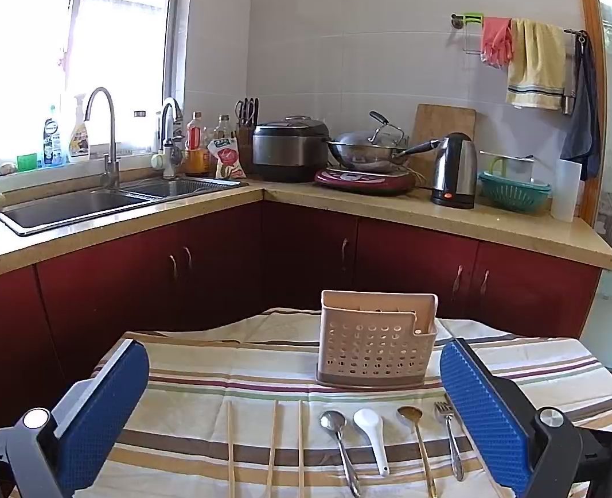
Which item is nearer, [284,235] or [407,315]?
[407,315]

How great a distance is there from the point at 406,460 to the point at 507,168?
107.3 centimetres

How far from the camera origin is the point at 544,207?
1.124 meters

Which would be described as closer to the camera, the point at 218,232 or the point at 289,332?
the point at 289,332

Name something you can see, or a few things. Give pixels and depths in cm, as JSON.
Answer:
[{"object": "beige perforated holder", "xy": [375, 342], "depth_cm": 51.3}, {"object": "white spoon", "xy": [373, 439], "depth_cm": 42.1}, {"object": "steel spoon", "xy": [341, 454], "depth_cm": 40.7}, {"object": "table", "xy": [582, 379], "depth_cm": 51.0}, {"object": "fork", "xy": [451, 439], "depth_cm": 41.8}, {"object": "gold spoon", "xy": [409, 415], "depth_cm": 47.6}]

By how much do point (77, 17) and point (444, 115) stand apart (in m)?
1.589

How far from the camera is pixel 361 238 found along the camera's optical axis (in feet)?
3.469

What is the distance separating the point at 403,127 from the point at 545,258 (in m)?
0.893

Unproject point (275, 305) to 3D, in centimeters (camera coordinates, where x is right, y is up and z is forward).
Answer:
(-11.4, -21.3, 131.6)

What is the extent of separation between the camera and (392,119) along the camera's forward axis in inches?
57.70

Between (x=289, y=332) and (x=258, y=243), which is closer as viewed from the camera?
(x=289, y=332)

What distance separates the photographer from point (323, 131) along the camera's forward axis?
1.347 m

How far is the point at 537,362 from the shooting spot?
1.915 ft

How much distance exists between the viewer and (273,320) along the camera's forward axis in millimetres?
770

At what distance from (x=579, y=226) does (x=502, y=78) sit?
0.660 metres

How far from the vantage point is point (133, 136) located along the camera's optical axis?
136.9cm

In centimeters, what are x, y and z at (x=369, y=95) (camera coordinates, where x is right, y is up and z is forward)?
(29.1, 70.0, 149.0)

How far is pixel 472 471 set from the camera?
0.364 m
